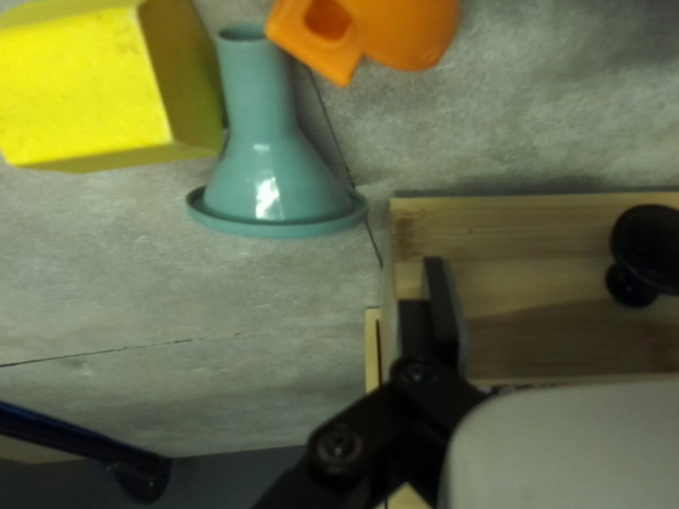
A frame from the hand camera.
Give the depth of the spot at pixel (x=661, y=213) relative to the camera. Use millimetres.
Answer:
I'd estimate 162 mm.
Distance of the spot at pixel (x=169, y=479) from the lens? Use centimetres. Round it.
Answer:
It's 60 cm away.
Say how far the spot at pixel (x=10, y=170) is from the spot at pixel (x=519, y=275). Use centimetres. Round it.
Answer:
I get 17 cm.
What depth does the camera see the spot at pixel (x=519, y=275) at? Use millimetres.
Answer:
Around 169 mm.
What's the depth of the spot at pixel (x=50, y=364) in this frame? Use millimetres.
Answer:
Estimated at 341 mm.
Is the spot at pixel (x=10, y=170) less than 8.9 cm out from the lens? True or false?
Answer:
false
